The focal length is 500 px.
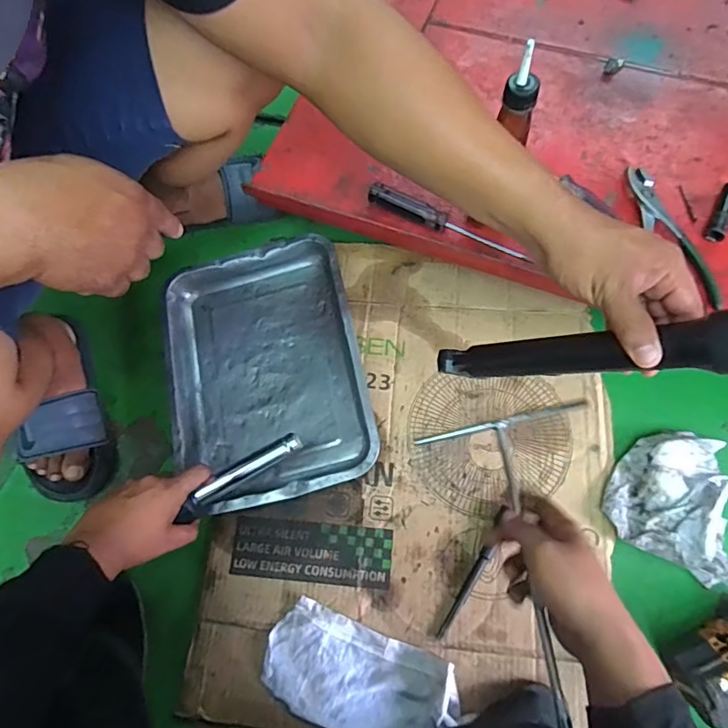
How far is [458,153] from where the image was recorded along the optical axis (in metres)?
0.377

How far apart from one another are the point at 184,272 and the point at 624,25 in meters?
0.728

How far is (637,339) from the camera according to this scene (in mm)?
353

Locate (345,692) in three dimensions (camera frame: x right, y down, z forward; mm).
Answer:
(-21, 376, 589)

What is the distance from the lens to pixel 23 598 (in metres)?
0.381

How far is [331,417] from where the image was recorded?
685 mm

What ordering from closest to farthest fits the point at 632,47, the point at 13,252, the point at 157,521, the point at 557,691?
the point at 13,252 < the point at 557,691 < the point at 157,521 < the point at 632,47

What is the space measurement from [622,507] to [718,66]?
60.8 centimetres

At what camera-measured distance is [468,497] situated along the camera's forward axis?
0.649 metres

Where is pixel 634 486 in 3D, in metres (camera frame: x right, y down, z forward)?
(0.339, 0.153, 0.623)

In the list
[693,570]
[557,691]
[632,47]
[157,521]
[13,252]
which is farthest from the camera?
[632,47]

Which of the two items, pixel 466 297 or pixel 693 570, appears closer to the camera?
pixel 693 570

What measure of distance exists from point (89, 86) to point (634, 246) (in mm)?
479

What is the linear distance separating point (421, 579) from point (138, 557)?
324 millimetres

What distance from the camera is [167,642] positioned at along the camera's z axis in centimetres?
66.3

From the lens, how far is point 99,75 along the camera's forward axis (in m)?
0.437

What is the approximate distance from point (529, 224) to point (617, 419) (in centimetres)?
49.5

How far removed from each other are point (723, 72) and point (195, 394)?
85.2 centimetres

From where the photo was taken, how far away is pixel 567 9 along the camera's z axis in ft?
2.317

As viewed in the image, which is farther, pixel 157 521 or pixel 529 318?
pixel 529 318

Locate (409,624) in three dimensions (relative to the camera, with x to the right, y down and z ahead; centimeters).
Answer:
(5.5, 31.2, 61.1)

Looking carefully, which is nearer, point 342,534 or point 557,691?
point 557,691

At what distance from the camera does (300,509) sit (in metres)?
0.660
